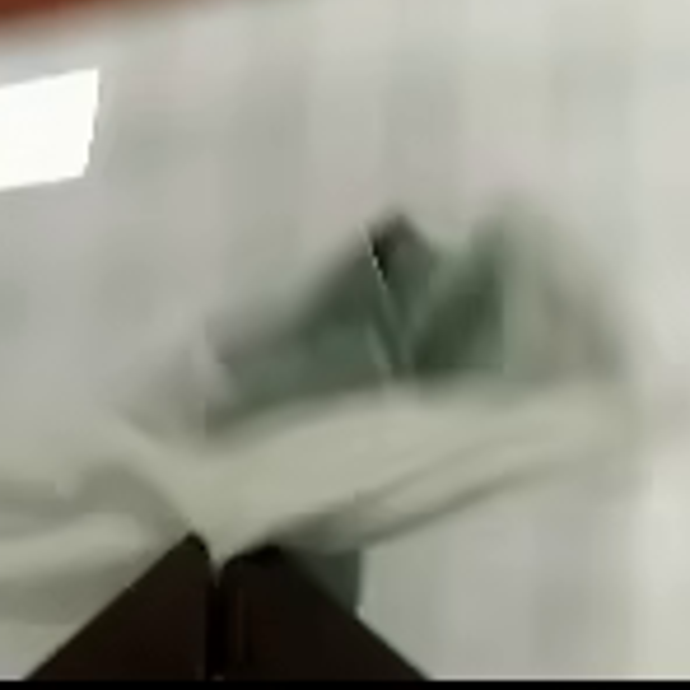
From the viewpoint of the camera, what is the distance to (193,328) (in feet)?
1.73

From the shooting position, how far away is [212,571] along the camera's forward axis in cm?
17.6

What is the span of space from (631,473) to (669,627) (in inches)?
2.44

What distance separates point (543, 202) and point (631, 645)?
0.19 metres

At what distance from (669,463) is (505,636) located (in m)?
0.10

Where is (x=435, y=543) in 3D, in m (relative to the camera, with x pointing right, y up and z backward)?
(0.039, -0.086, -0.469)

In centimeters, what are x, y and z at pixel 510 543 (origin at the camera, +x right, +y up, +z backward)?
(6.9, -8.4, -46.5)

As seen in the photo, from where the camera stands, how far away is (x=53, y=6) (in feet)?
2.01

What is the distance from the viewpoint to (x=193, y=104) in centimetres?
55.6

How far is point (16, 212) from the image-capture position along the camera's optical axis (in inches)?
22.65

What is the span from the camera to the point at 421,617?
1.523ft

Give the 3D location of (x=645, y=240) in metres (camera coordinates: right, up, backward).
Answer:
(0.129, 0.045, -0.482)

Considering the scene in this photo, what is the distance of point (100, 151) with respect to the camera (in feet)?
1.86

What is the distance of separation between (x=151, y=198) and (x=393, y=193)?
12.9cm

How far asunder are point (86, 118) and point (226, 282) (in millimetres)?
133

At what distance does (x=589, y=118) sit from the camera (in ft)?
1.63

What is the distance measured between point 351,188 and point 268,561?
365mm

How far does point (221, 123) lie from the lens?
0.55 metres
